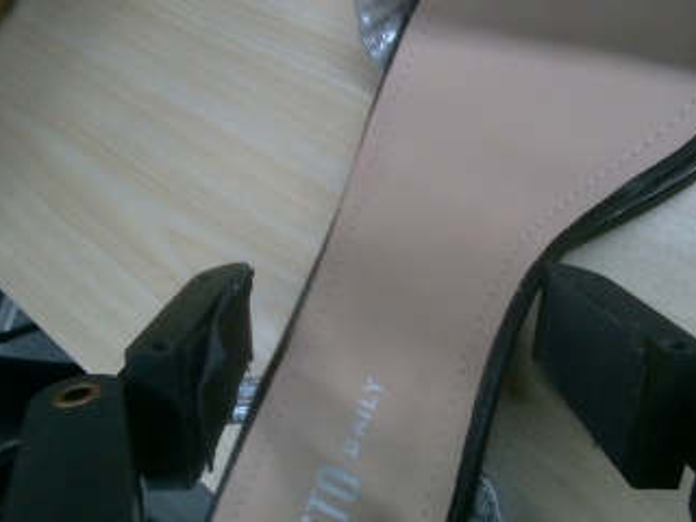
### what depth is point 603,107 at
116 mm

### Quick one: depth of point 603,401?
74 mm

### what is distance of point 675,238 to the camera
112 mm

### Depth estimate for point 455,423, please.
106 mm

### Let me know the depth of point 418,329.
114 mm

